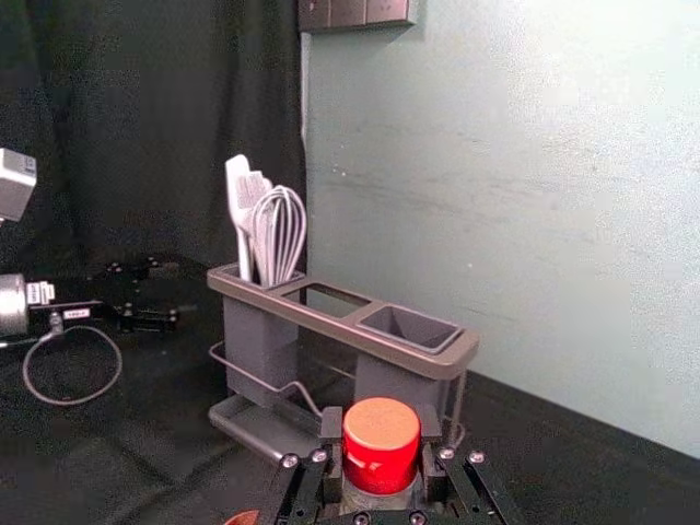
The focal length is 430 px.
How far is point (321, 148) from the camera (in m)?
1.00
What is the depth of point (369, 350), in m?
0.29
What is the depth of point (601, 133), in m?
0.66
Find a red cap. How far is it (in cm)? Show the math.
Location: (381, 438)
Edge pixels: (382, 397), (382, 494)
Span in the image = 494 - 397 = 97 px
Real span ≈ 3.1 cm
Distance from the camera = focal length * real span / span in the image = 430 * 3.1 / 97 = 13.7 cm
